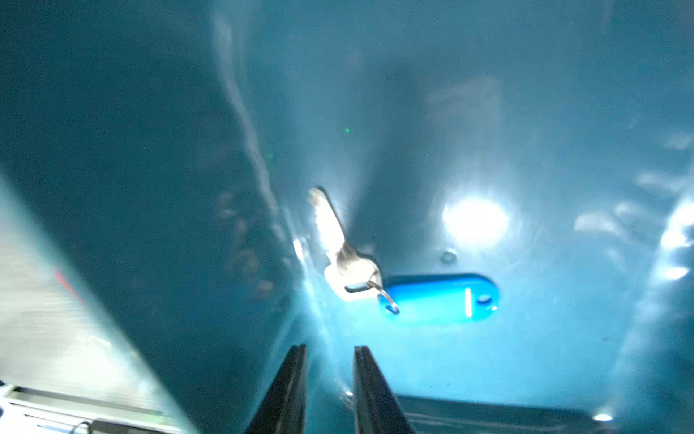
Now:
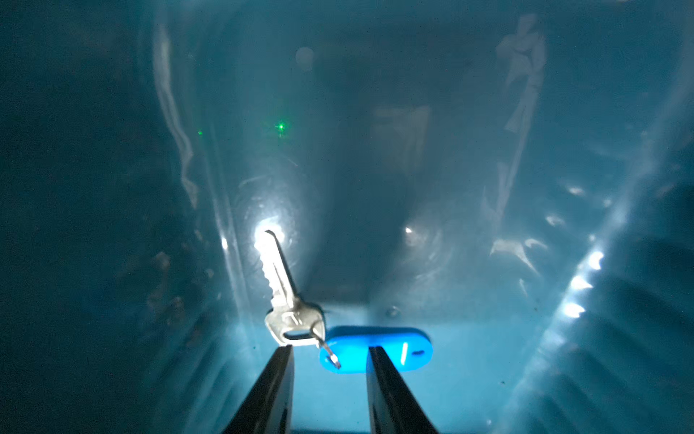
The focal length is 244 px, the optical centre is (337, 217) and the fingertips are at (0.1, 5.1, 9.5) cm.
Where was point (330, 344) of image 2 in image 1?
[388, 293]
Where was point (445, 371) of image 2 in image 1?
[522, 323]
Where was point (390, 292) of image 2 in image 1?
[446, 238]
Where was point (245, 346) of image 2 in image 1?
[313, 302]
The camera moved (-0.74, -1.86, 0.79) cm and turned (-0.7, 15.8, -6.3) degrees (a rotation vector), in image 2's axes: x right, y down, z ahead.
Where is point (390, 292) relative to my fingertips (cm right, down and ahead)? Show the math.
Same point in image 1: (446, 238)
Lens distortion: small
Corrected for the turn = (446, 238) rotated by (0.7, -15.8, 6.3) degrees = (370, 241)
Shift in y = 241 - 292 = -51 px
Pixels from centre = 241 - 217 = 24 px
Depth = (focal length * move down - pixels from centre * move ahead) / shift = (244 * (-1.86) - 24 * 0.79) / (-51) = (-453.84 - 18.96) / (-51) = -472.8 / (-51) = 9.3 cm
Right of the camera ≈ 2.0 cm
Down from the camera ≈ 2.7 cm
From the fingertips = (right, down, depth) - fingertips = (2.0, 2.7, 9.3) - (0.1, 5.1, 9.5) = (1.9, -2.4, -0.2) cm
If I closed now, would that point be between the fingertips? no
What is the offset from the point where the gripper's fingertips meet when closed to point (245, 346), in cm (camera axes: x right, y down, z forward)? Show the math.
Same point in image 1: (313, 302)
Lens distortion: small
Corrected for the turn = (313, 302) rotated by (0.7, -15.8, 6.3) degrees = (232, 298)
Shift in y = 298 - 346 = -48 px
Pixels from centre = 298 - 217 = 81 px
Depth = (focal length * move down - pixels from centre * move ahead) / shift = (244 * (-1.86) - 81 * 0.79) / (-48) = (-453.84 - 63.99) / (-48) = -517.83 / (-48) = 10.8 cm
Right of the camera ≈ -4.1 cm
Down from the camera ≈ 5.3 cm
From the fingertips = (right, down, depth) - fingertips = (-4.1, 5.3, 10.8) - (0.1, 5.1, 9.5) = (-4.2, 0.2, 1.3) cm
If I closed now, would that point be between the fingertips? maybe
